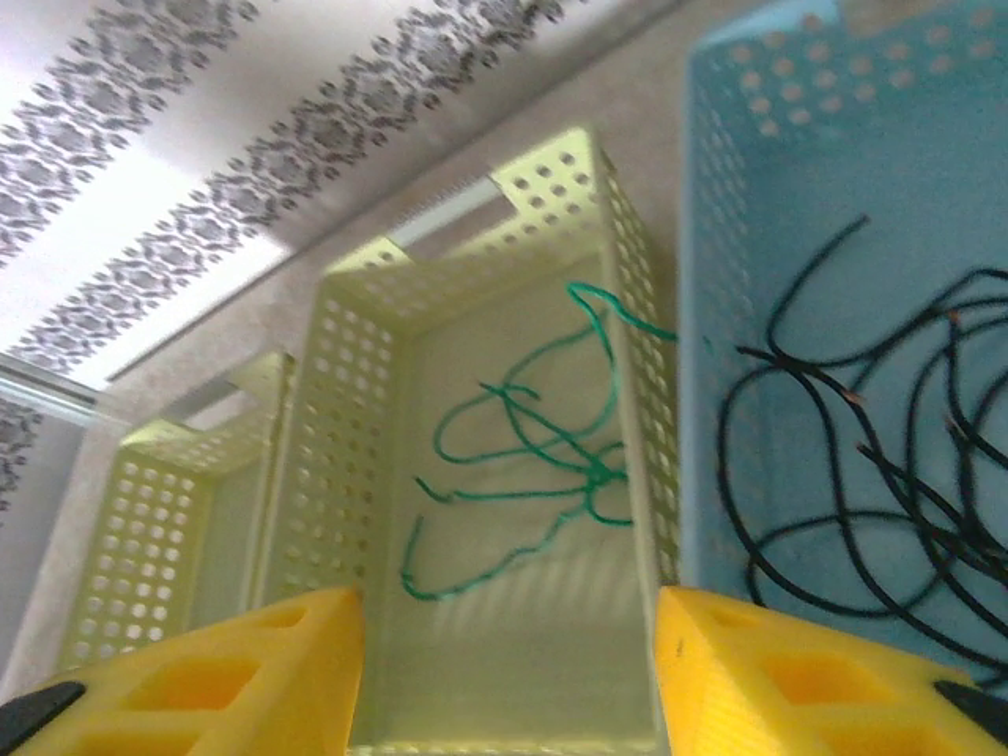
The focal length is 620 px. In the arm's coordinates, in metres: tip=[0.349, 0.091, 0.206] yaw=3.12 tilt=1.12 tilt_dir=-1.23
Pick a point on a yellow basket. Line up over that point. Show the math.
Yellow basket: pixel (529, 662)
Spot straight below the gripper: (812, 701)
Gap right in the picture ≈ -0.122 m
Gap up in the picture ≈ 0.023 m
Picture right, in the arm's axes = (cos(yaw), sin(yaw)) = (cos(3.12), sin(3.12)) = (-1.000, 0.022)
Picture up, in the arm's axes = (-sin(yaw), cos(yaw)) = (-0.022, -1.000)
Move = gap right × picture right + gap up × picture up = -0.122 × (-1.000, 0.022) + 0.023 × (-0.022, -1.000) = (0.121, -0.026) m
Target = tip + move = (0.349, 0.091) + (0.121, -0.026) = (0.470, 0.065) m
Distance to move = √(0.121² + (-0.026)²) = 0.124 m
Lined up before moving (within 0.02 m)? 0.124 ≥ 0.02, so no
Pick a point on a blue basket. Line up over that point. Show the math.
Blue basket: pixel (827, 122)
Spot straight below the gripper: (812, 701)
Gap right in the picture ≈ 0.077 m
Gap up in the picture ≈ 0.252 m
Picture right, in the arm's axes = (cos(yaw), sin(yaw)) = (cos(3.12), sin(3.12)) = (-1.000, 0.022)
Picture up, in the arm's axes = (-sin(yaw), cos(yaw)) = (-0.022, -1.000)
Move = gap right × picture right + gap up × picture up = 0.077 × (-1.000, 0.022) + 0.252 × (-0.022, -1.000) = (-0.083, -0.250) m
Target = tip + move = (0.349, 0.091) + (-0.083, -0.250) = (0.266, -0.159) m
Distance to move = √((-0.083)² + (-0.250)²) = 0.263 m
Lined up before moving (within 0.02 m)? 0.263 ≥ 0.02, so no
